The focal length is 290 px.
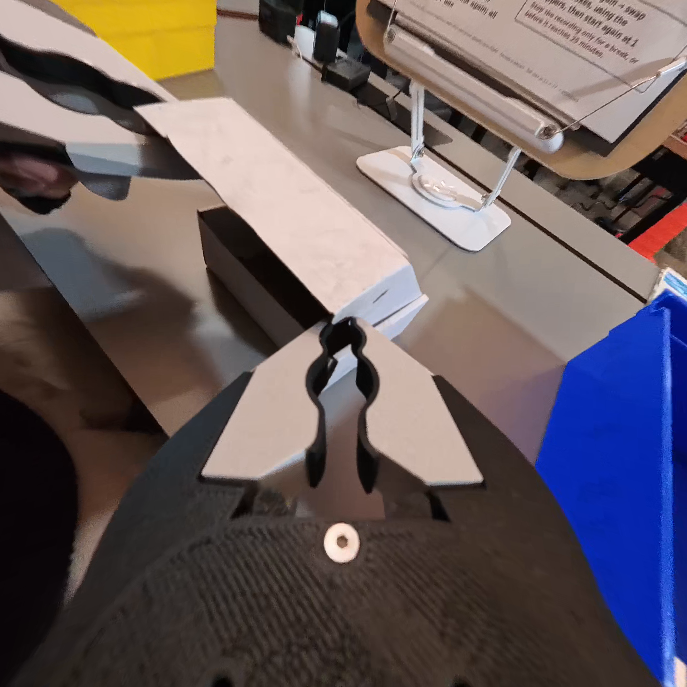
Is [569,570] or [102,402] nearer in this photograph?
[569,570]

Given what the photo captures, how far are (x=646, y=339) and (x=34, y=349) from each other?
0.51 meters

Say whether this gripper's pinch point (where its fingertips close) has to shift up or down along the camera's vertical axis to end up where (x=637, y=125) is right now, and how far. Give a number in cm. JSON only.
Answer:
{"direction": "up", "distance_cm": 16.9}

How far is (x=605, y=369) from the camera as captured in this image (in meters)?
0.24

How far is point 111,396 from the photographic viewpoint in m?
0.27

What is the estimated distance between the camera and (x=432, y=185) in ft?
1.42

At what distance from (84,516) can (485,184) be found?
67.4cm

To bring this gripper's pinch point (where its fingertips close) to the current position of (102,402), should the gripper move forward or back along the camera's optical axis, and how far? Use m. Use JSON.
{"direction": "forward", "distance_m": 0.112}

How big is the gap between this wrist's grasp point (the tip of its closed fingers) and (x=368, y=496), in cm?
12.1

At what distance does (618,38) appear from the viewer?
0.759ft

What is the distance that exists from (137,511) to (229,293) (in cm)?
20.9

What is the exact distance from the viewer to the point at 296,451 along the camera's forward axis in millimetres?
69

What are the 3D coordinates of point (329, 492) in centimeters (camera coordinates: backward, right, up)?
(-18.5, -0.9, -9.5)

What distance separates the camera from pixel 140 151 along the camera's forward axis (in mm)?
152

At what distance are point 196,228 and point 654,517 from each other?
0.36 metres

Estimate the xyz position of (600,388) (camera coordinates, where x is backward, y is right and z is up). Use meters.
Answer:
(-0.227, 0.202, -0.035)

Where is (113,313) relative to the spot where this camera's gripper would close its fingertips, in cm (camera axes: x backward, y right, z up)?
(-5.6, -16.6, 0.7)

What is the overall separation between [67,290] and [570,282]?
565 millimetres

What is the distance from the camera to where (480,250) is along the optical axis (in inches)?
15.44

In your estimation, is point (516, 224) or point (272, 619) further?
point (516, 224)

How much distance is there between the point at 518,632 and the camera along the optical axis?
0.04 meters

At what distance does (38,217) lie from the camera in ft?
0.76

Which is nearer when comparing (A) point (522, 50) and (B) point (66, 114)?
(B) point (66, 114)

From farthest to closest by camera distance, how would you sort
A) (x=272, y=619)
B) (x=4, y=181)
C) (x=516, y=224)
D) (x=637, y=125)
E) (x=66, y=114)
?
(x=516, y=224)
(x=637, y=125)
(x=4, y=181)
(x=66, y=114)
(x=272, y=619)

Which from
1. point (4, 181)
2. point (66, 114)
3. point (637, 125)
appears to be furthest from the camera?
point (637, 125)

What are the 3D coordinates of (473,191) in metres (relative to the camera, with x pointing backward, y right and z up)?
(-0.476, 0.214, 0.251)
